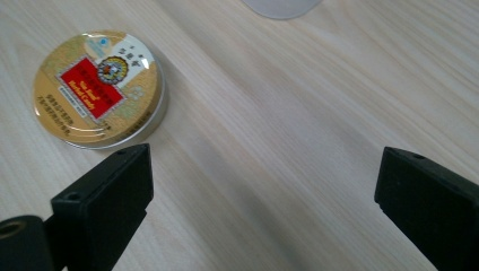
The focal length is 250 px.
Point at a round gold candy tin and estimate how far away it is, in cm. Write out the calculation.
Location: (101, 90)
Edges: (34, 89), (165, 89)
Size in the image = 165 - 34 = 131 px
True size ~ 7.1 cm
Depth = focal length * true size / size in the image = 250 * 7.1 / 131 = 13.5 cm
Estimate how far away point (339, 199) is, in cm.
13.9
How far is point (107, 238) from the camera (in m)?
0.06
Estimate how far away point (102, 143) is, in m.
0.13
